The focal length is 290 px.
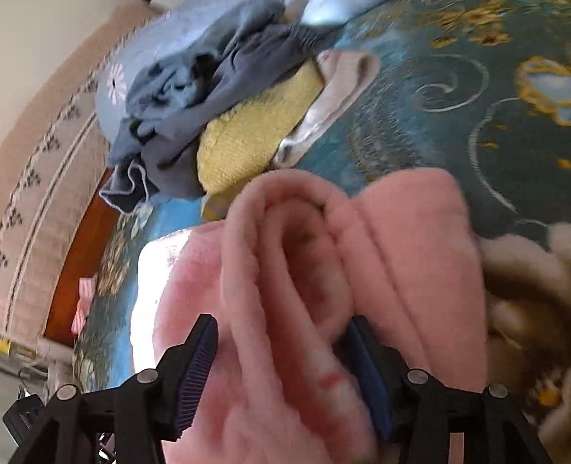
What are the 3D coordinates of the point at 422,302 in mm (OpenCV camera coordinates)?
(55, 28, 104)

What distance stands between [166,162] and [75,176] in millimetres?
877

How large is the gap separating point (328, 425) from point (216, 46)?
396 millimetres

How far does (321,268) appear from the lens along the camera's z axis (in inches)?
4.80

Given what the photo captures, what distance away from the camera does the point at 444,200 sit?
11.7cm

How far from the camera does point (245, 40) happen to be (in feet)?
1.055

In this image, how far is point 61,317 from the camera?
0.775 m

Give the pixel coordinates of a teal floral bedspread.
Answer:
(508, 101)

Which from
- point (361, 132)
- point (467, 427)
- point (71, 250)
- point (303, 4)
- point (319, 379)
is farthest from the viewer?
point (71, 250)

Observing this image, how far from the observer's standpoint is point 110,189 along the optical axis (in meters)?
0.306

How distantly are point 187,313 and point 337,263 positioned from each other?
0.074m

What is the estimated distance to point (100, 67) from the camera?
97.1 centimetres

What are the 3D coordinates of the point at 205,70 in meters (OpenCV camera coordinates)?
(-0.095, -0.197, 0.303)

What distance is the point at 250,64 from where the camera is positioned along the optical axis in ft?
0.914

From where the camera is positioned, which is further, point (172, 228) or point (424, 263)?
point (172, 228)

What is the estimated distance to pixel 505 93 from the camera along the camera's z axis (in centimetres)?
15.5

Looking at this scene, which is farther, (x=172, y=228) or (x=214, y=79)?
(x=172, y=228)

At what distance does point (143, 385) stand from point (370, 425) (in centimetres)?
7.1
